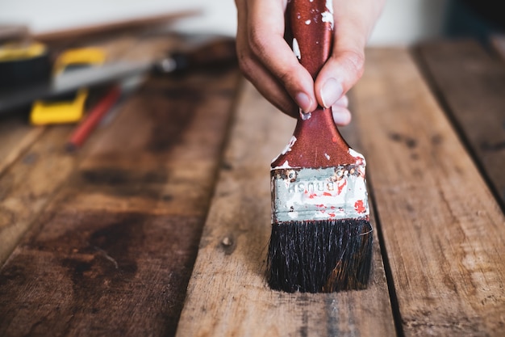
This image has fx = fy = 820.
The actual distance between the blurred tool near (198,58) and the red pencil near (93,119) is close to 12.8 cm.
The length of the black bristles is about 6.0 cm.
Ranking the blurred tool near (198,58) and the black bristles by depth, the farther comes out as the blurred tool.
Seen from the camera, the red pencil lies at a depth of 64.2 cm.
